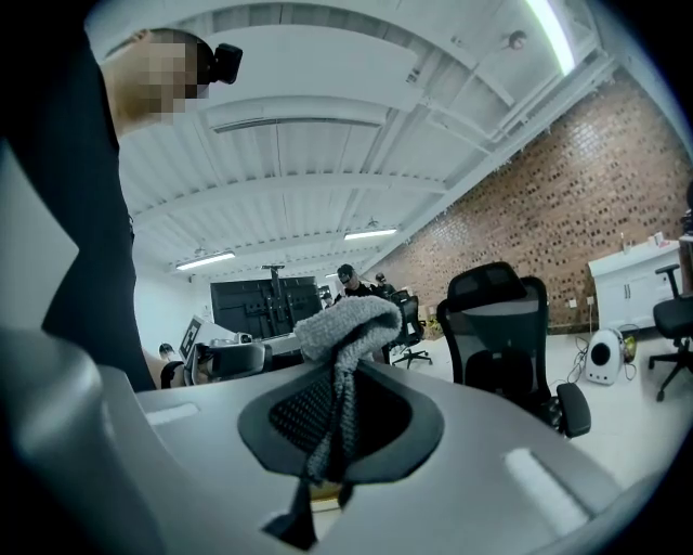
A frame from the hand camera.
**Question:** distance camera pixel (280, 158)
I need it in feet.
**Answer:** About 5 ft.

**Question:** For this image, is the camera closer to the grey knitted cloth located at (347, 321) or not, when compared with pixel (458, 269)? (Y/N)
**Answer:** Y.

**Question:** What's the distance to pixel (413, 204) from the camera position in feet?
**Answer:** About 11 ft.

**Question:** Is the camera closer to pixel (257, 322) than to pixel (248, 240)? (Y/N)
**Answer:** Y.

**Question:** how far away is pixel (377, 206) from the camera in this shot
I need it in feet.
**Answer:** About 10 ft.

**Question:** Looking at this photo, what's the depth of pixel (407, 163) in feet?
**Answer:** About 7 ft.

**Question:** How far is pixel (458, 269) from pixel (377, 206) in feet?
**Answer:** About 7 ft.

